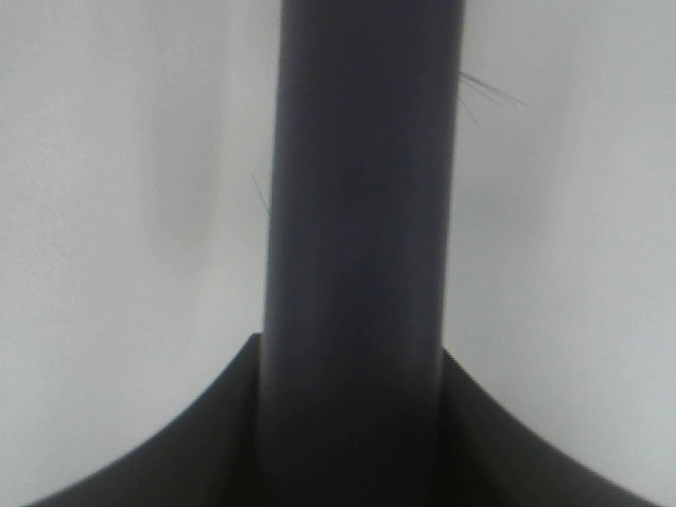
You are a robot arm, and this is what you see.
Prompt: Along the viewing direction, how far away is the point at (105,264)? Round it. Answer in a sentence.
Response: The camera's distance to the point at (105,264) comes out to 21 cm.

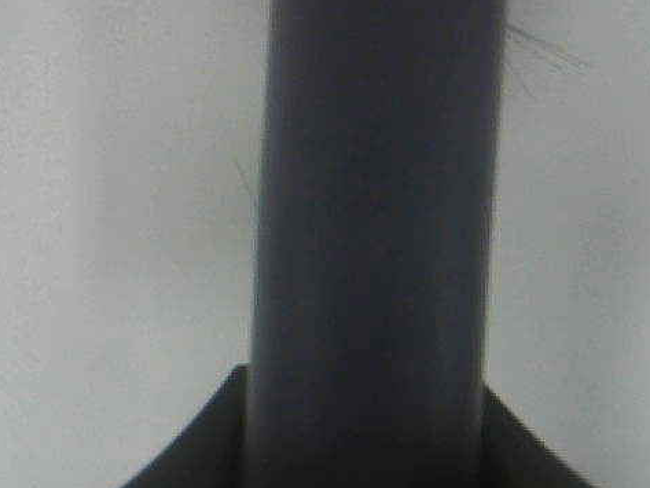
Prompt: Along the viewing direction, how far away is the point at (177,413)? Round it. Answer in a sentence.
Response: The camera's distance to the point at (177,413) comes out to 21 cm.

